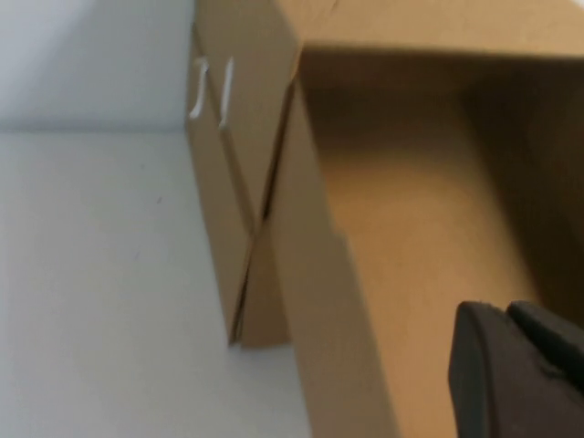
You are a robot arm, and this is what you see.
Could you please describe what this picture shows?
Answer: A close view of brown, open, box-like objects on a pale surface, with a dark gripper part at the lower right.
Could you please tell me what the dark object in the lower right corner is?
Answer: It looks like part of the gripper.
the surface at (491,374) vs the table @ (101,292), which is further away
Answer: the table @ (101,292)
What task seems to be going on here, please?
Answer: Possibly handling a brown box
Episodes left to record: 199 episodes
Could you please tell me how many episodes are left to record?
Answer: There are 199 episodes left to record.
